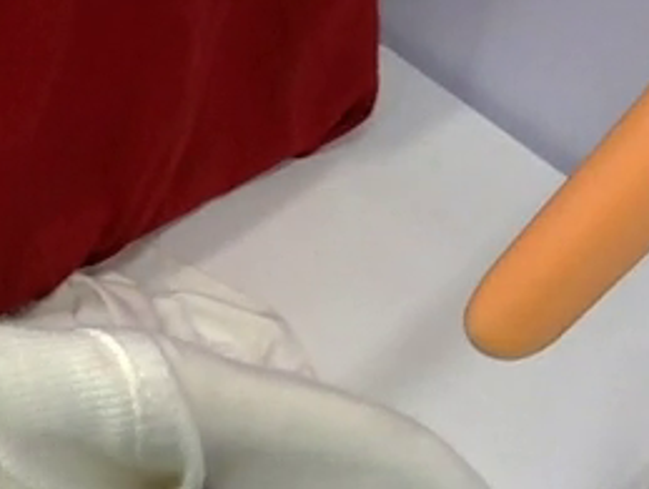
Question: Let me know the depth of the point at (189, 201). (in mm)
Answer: 533

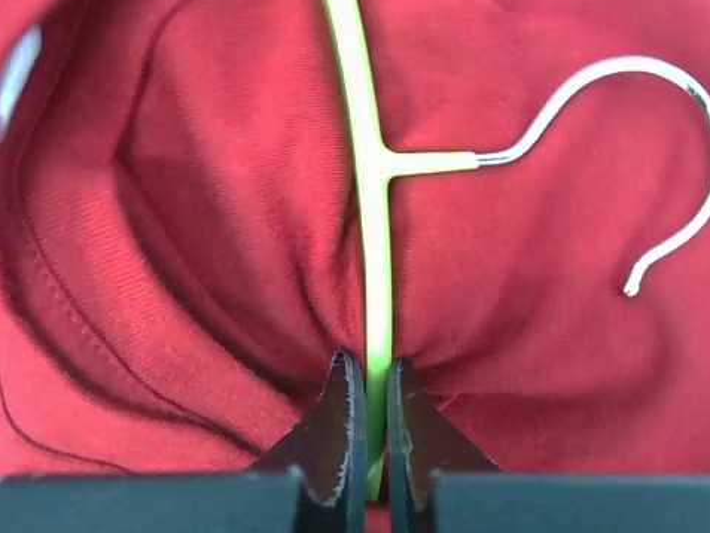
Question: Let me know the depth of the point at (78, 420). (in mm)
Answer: 126

